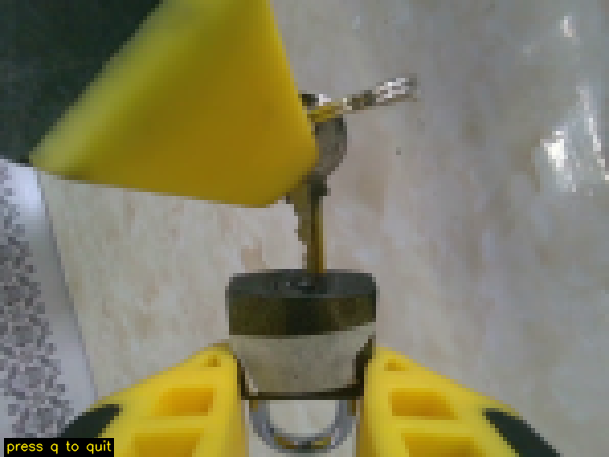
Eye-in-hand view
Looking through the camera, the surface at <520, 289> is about 7 in away.
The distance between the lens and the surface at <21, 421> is 20 in.
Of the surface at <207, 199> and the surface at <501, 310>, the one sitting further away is the surface at <501, 310>.
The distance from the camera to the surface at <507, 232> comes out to 7 in.
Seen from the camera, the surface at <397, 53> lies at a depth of 8 in.
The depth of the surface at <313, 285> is 3 in.
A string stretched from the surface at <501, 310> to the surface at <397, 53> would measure 5 in.
